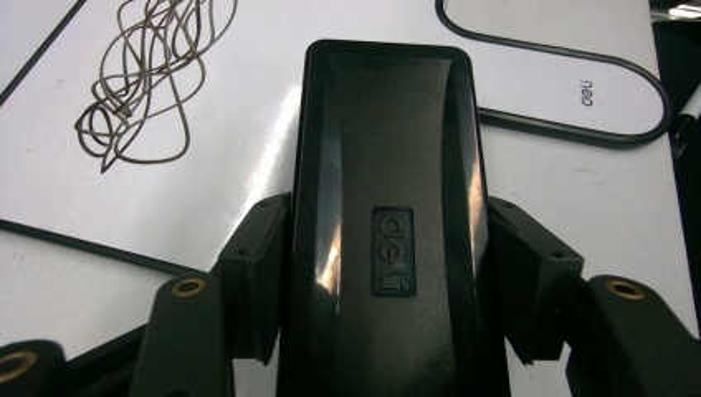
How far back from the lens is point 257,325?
67 mm

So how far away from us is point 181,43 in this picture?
154 mm

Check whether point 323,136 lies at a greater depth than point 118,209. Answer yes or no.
no

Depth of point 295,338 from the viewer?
70 mm

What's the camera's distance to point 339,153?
83 mm

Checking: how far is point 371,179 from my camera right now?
81 mm

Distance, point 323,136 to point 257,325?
43 mm

